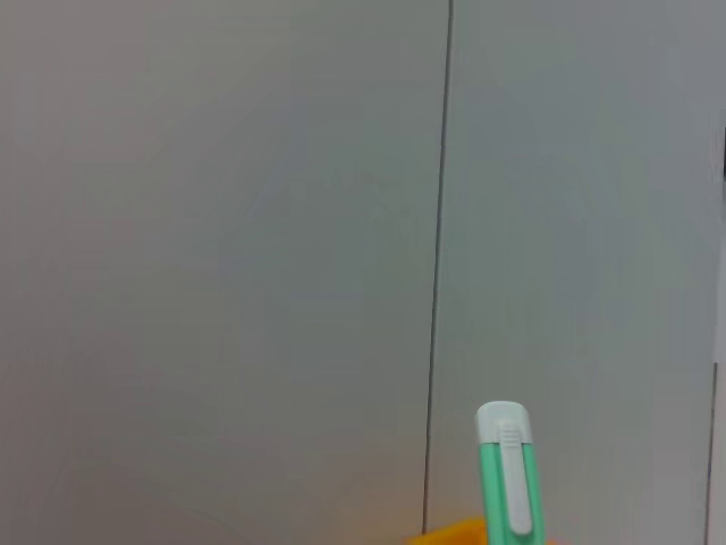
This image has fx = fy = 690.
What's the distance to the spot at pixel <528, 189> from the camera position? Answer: It's about 48.9 centimetres away.
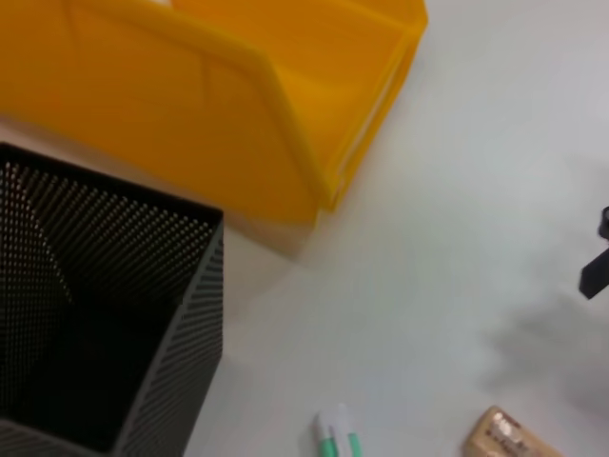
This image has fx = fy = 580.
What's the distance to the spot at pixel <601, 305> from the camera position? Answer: It's about 29.9 centimetres away.
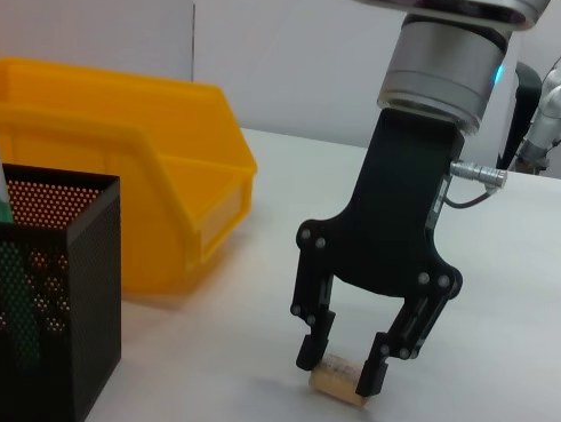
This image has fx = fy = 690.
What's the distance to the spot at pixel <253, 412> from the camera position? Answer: It's about 36.6 centimetres away.
